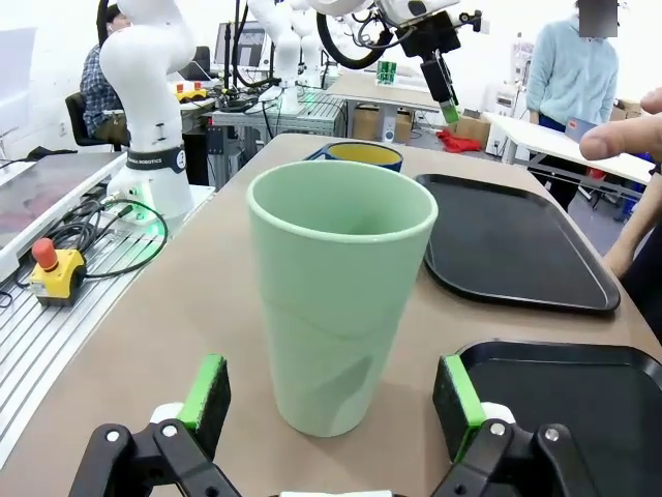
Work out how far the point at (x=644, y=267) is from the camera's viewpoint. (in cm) Roughly 39cm from the viewpoint.
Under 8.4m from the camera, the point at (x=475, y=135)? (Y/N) Y
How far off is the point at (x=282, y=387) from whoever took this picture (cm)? 22cm, roughly.
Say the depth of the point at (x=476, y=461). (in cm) It's roughly 8cm from the lens.
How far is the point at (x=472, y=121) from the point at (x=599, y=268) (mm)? About 4216mm apart.
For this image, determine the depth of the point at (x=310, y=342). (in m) About 0.17m from the camera.
